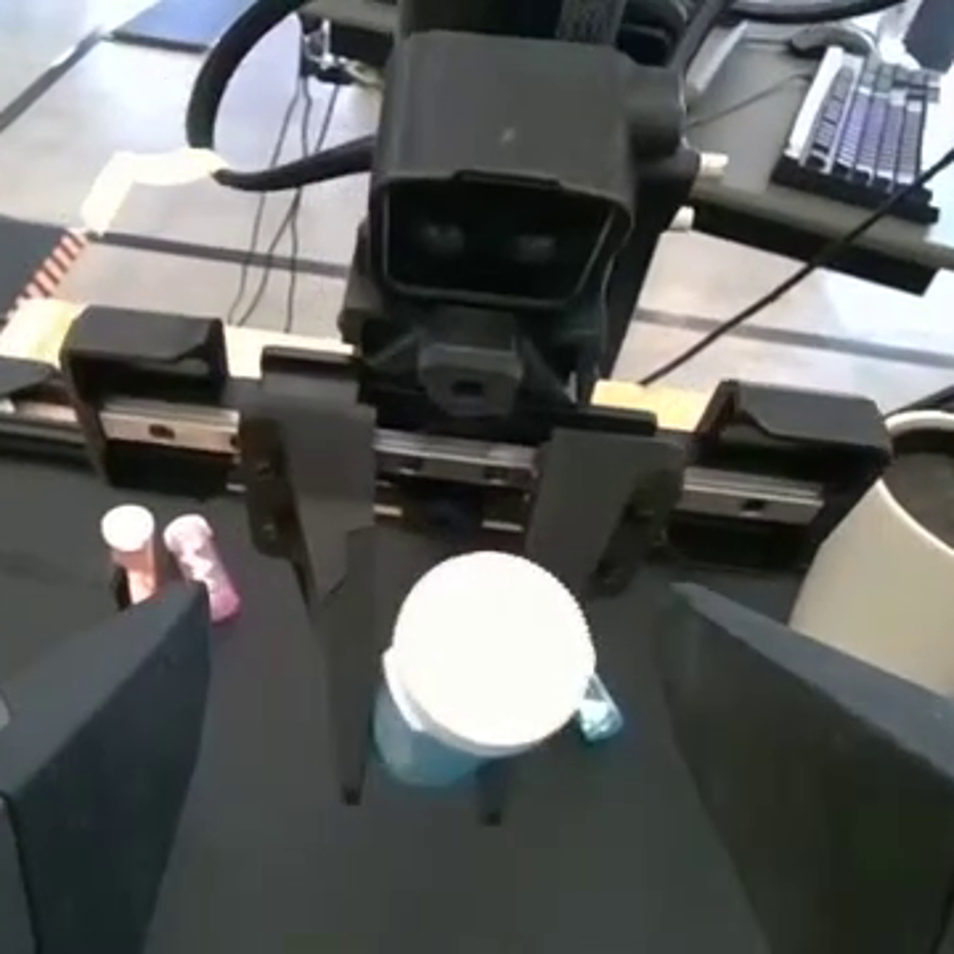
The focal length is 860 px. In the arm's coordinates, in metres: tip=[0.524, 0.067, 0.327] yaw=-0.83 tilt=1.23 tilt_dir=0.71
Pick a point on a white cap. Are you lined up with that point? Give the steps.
White cap: pixel (491, 653)
Where the gripper would land if it went straight down: (433, 635)
Error right in the picture ≈ 0.007 m
Error up in the picture ≈ -0.005 m
Picture right, in the arm's axes = (cos(yaw), sin(yaw)) = (cos(-0.83), sin(-0.83)) = (0.675, -0.738)
Picture up, in the arm's axes = (-sin(yaw), cos(yaw)) = (0.738, 0.675)
Move = error right × picture right + error up × picture up = 0.007 × (0.675, -0.738) + (-0.005) × (0.738, 0.675) = (0.001, -0.009) m
New position = tip + move = (0.524, 0.067) + (0.001, -0.009) = (0.525, 0.058) m
Distance to move = √(0.001² + (-0.009)²) = 0.009 m
Lined up (within 0.02 m)? 0.009 < 0.02, so yes
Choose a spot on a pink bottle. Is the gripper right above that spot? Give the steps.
Pink bottle: pixel (192, 544)
Where the gripper would land if it went straight down: (433, 635)
Error right in the picture ≈ -0.086 m
Error up in the picture ≈ 0.301 m
Picture right, in the arm's axes = (cos(yaw), sin(yaw)) = (cos(-0.83), sin(-0.83)) = (0.675, -0.738)
Picture up, in the arm's axes = (-sin(yaw), cos(yaw)) = (0.738, 0.675)
Move = error right × picture right + error up × picture up = -0.086 × (0.675, -0.738) + 0.301 × (0.738, 0.675) = (0.164, 0.267) m
New position = tip + move = (0.524, 0.067) + (0.164, 0.267) = (0.688, 0.334) m
Distance to move = √(0.164² + 0.267²) = 0.313 m
Lined up (within 0.02 m)? 0.313 ≥ 0.02, so no
